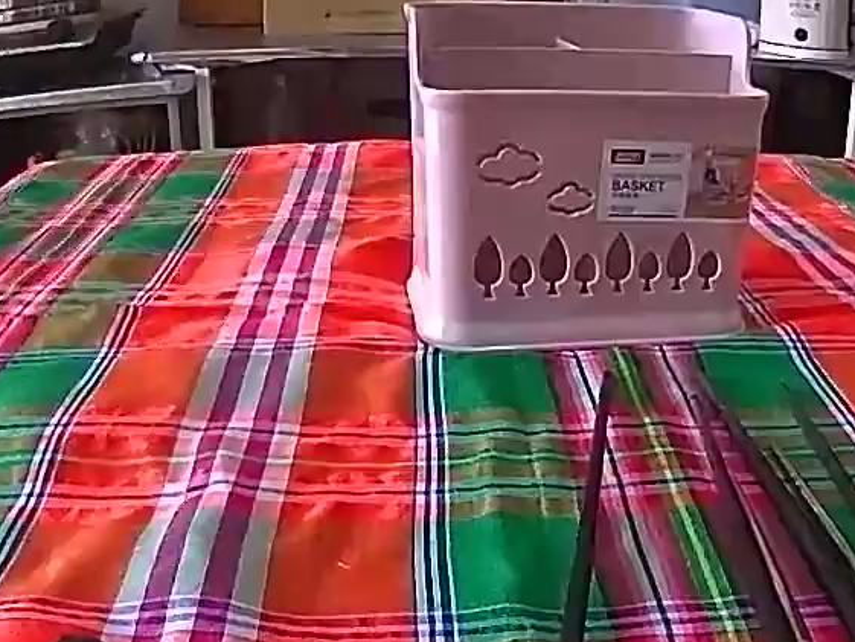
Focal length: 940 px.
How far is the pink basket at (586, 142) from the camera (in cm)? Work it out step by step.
True size: about 14.3 cm
Edges: (414, 175), (754, 173)
Apparent size = sqrt((754 - 414)^2 + (175 - 173)^2) = 340 px
Distance = focal length * true size / apparent size = 940 * 14.3 / 340 = 39.5 cm
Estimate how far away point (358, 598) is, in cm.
25.0
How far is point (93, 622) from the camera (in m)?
0.231
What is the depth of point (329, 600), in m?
0.248
